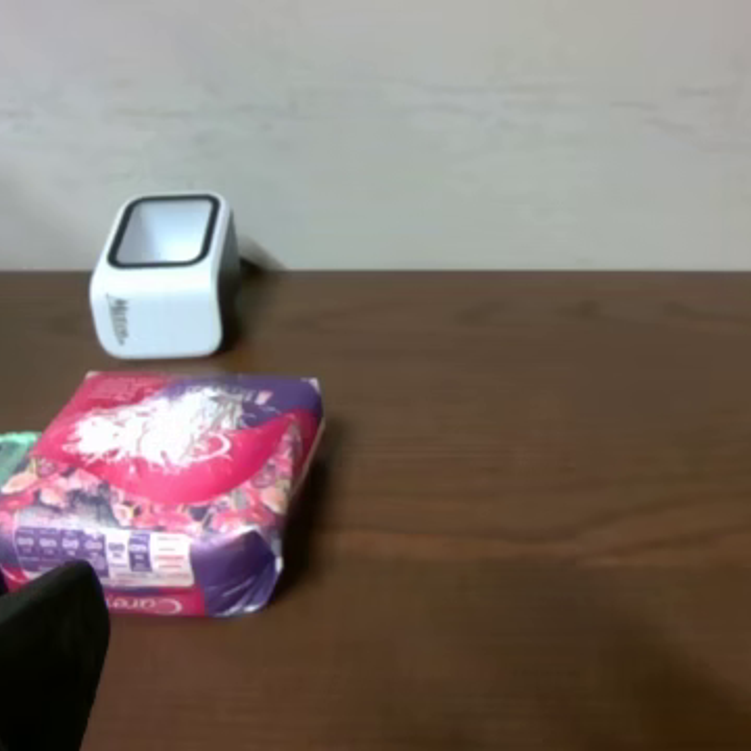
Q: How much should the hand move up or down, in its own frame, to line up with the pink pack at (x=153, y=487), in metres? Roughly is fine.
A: Down: 0.09 m
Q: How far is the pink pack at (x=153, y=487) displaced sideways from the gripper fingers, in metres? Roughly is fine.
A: Left: 0.12 m
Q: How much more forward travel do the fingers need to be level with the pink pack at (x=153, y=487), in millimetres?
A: 161 mm
